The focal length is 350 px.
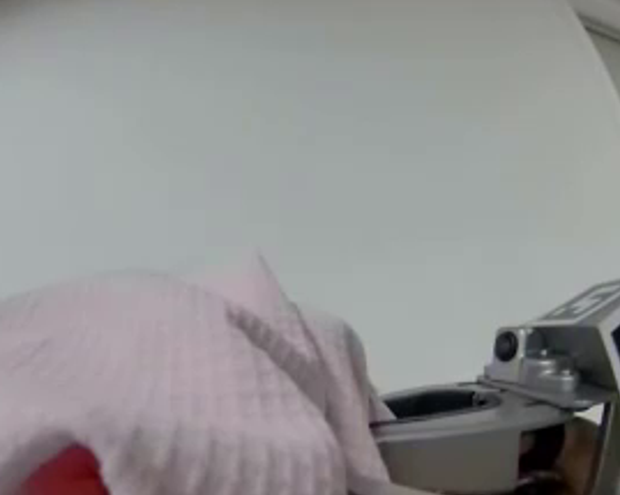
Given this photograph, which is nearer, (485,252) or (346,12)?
(485,252)

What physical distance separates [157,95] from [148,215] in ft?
1.349

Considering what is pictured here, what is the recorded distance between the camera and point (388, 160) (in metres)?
0.969

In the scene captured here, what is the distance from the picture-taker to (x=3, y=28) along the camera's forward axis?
1.087 metres

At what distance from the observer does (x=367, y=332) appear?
813mm

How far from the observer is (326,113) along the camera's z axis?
0.998 meters

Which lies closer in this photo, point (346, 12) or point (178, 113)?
point (178, 113)

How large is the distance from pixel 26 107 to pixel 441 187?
52.91 inches

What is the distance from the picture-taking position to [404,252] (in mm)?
890

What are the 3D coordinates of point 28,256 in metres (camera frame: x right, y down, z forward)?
(-0.776, -0.004, 0.771)

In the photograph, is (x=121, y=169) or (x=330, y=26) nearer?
(x=121, y=169)

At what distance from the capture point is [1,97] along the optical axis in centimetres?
95.7

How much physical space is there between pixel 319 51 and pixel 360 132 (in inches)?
12.50

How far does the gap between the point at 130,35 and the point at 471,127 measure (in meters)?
1.131

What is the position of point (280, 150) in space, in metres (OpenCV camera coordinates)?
(-0.071, -0.257, 0.944)

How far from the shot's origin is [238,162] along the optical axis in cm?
92.1

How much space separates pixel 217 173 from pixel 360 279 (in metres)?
0.447

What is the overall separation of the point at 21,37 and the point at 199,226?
4.118 feet

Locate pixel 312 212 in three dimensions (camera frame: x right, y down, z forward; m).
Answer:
(0.007, -0.085, 0.893)

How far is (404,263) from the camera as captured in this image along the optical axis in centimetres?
88.1

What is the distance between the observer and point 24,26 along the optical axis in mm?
1090
